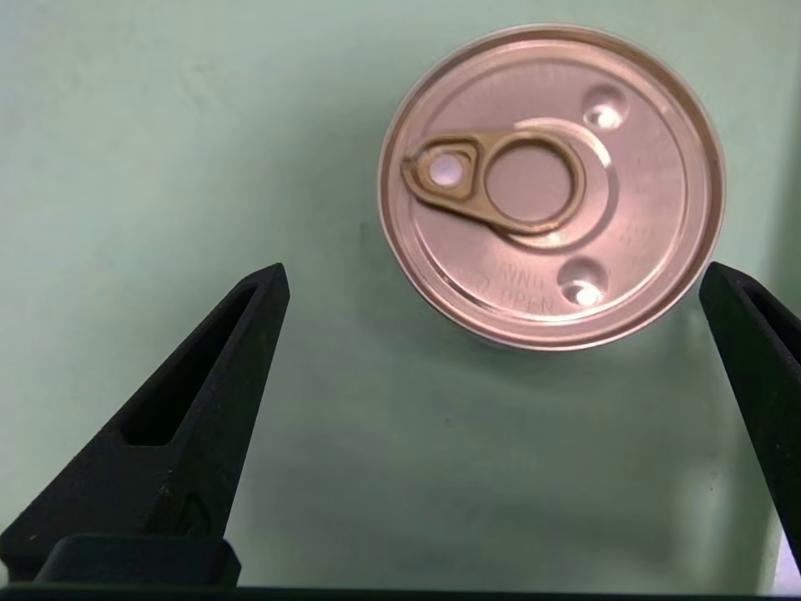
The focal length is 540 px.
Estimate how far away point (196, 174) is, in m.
0.15
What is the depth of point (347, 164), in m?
0.15
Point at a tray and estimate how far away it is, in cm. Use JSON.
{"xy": [146, 134], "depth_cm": 15.4}
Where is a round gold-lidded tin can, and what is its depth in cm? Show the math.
Position in the image: (551, 165)
Opposite edges: (379, 187), (723, 187)
Size in pixels = 723 - 379 = 344 px
Real size: about 6.7 cm
Distance = focal length * real size / size in pixels = 540 * 6.7 / 344 = 10.5 cm
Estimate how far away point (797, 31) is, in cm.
14.7
